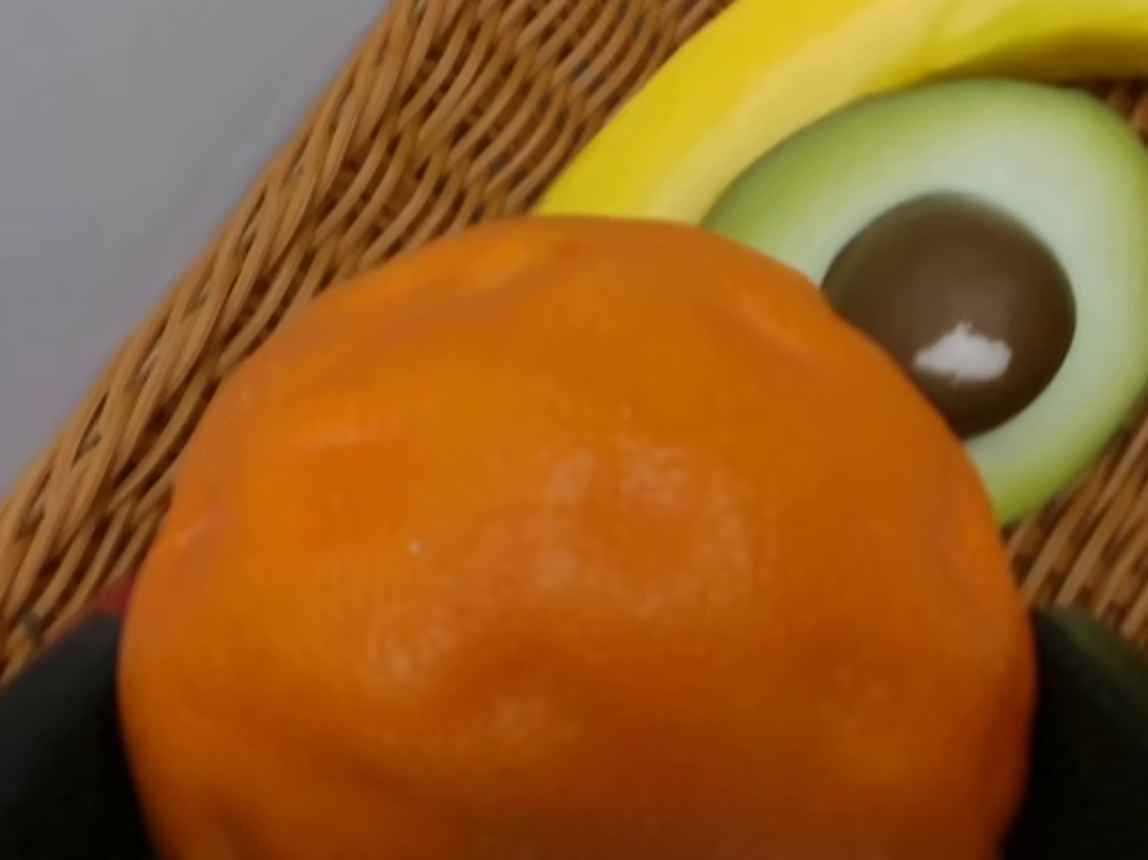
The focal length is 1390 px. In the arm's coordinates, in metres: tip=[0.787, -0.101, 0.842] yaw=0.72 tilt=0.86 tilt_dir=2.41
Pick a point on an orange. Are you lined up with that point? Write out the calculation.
Orange: at (698, 642)
Going straight down, the gripper lands at: (644, 765)
Gap right in the image ≈ 0.010 m
Gap up in the image ≈ -0.007 m (measured parallel to the ground, though from here the point appears above the landing spot)
Image right, in the arm's axes = (cos(yaw), sin(yaw)) = (cos(0.72), sin(0.72)) = (0.752, 0.659)
Image up, in the arm's axes = (-sin(yaw), cos(yaw)) = (-0.659, 0.752)
Move = gap right × image right + gap up × image up = 0.010 × (0.752, 0.659) + (-0.007) × (-0.659, 0.752) = (0.012, 0.001) m
Target = tip + move = (0.787, -0.101) + (0.012, 0.001) = (0.799, -0.100) m
Length of the move = √(0.012² + 0.001²) = 0.012 m
Lined up (within 0.02 m)? 0.012 < 0.02, so yes
